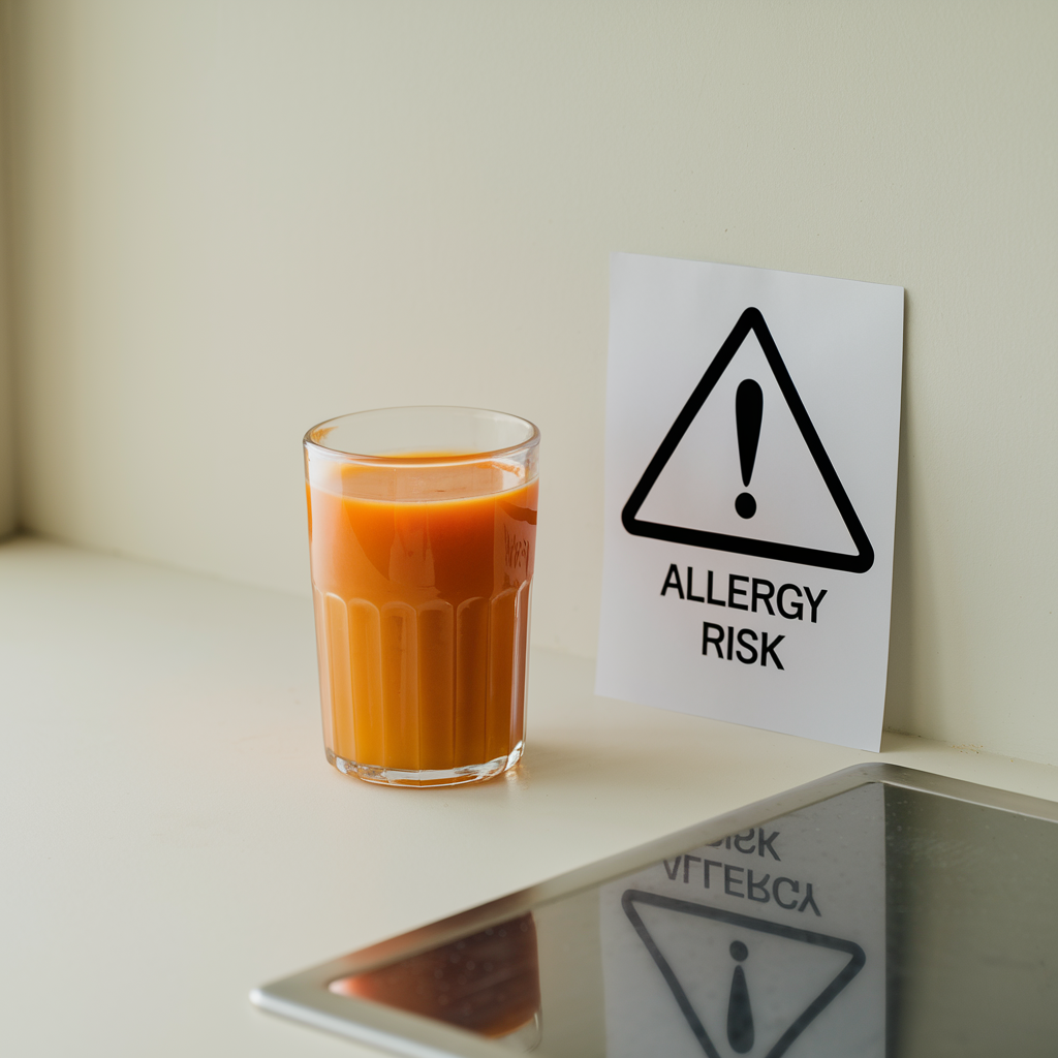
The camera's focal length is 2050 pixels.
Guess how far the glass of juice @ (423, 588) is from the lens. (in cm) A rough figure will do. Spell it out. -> sixty-nine centimetres
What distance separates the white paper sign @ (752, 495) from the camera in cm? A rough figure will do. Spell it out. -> seventy-five centimetres
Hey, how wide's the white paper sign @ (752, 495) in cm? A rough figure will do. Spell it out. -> ten centimetres
